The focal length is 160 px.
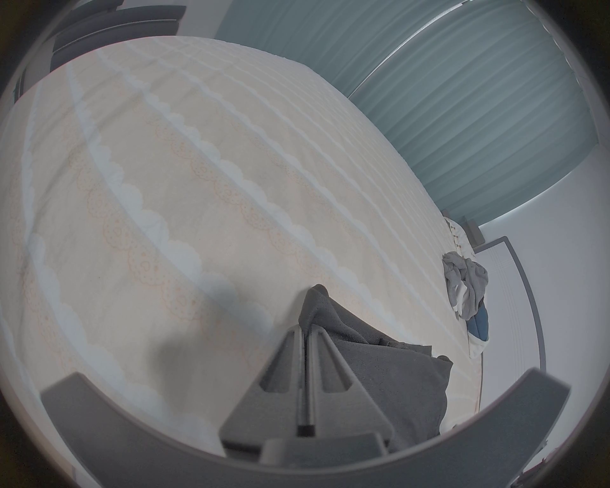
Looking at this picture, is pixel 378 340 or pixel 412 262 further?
pixel 412 262

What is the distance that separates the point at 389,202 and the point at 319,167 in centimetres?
18.7

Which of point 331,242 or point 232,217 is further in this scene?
point 331,242

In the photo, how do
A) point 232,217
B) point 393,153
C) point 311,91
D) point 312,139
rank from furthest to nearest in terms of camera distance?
point 393,153
point 311,91
point 312,139
point 232,217

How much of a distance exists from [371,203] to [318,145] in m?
0.125

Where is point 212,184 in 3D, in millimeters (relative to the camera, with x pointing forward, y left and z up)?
(113, 71, 47)

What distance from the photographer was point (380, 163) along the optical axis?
41.6 cm

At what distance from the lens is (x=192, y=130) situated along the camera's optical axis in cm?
11.7

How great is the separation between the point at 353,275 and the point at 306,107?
13.63 inches

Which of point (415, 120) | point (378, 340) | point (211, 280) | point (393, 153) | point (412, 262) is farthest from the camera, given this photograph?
point (415, 120)

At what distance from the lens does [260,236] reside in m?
0.121

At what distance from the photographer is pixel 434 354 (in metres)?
0.213

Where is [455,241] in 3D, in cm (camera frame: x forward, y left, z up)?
(89.7, -105.4, 1.8)

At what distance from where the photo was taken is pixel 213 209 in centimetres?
10.7

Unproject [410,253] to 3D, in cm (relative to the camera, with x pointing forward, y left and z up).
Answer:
(27.8, -20.0, -1.7)

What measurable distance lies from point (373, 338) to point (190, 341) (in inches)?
5.71

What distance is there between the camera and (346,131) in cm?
36.3

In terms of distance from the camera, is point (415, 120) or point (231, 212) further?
point (415, 120)

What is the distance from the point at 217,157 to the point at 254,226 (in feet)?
0.237

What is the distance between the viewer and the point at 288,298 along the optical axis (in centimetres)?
11.5

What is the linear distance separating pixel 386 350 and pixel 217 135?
0.859 ft

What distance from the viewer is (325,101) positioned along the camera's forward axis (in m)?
0.415

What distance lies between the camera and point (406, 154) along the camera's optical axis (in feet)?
3.704
